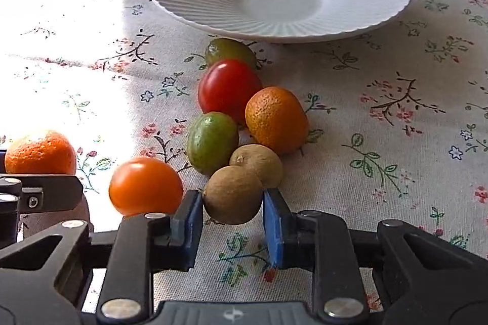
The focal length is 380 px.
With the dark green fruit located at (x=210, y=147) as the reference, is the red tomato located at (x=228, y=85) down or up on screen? up
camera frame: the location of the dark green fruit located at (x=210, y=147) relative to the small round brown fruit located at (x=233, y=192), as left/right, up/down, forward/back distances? 0.011 m to the left; 0.012 m up; 0.054 m forward
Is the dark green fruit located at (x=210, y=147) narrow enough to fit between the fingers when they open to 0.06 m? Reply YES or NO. YES
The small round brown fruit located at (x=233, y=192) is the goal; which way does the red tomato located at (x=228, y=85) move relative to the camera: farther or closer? closer
